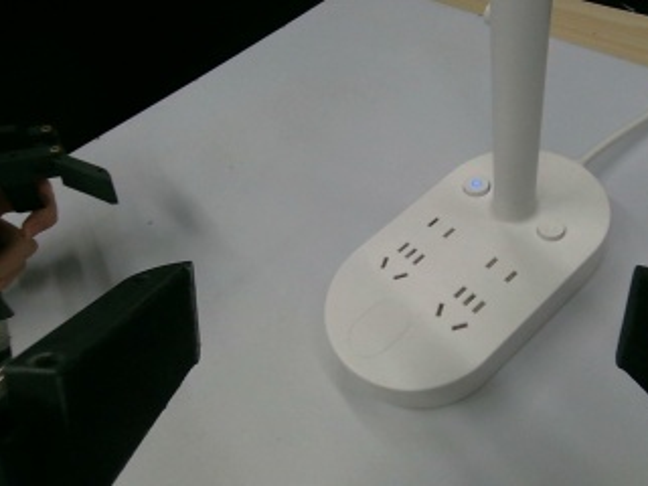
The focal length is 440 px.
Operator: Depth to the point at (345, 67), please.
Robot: Approximately 0.44 metres.
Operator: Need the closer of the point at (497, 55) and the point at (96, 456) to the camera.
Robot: The point at (96, 456).
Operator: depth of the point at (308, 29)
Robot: Approximately 0.51 metres.
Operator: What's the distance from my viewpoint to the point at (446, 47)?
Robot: Approximately 0.41 metres.
